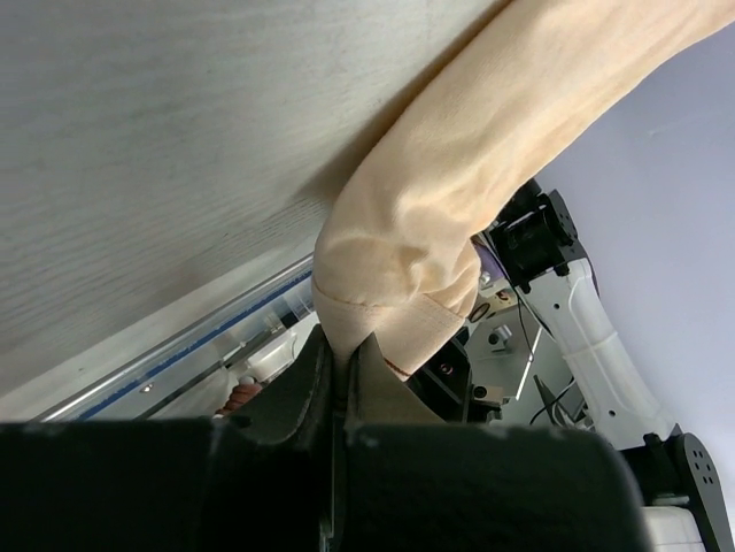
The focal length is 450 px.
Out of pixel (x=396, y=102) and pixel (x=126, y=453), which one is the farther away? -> pixel (x=396, y=102)
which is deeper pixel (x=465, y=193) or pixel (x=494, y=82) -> pixel (x=465, y=193)
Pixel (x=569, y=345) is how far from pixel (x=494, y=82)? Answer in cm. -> approx. 44.3 cm
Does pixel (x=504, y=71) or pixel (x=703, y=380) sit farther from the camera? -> pixel (x=703, y=380)
